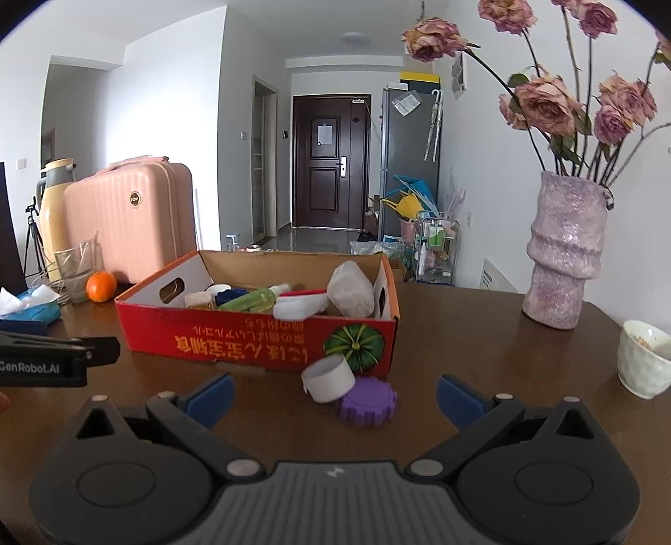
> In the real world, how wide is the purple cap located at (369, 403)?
It's about 4.9 cm across.
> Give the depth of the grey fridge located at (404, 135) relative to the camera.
258.7 cm.
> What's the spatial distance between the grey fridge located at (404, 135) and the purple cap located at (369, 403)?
Around 292.4 cm, point to point.
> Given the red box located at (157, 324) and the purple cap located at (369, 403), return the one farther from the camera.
The red box is farther.
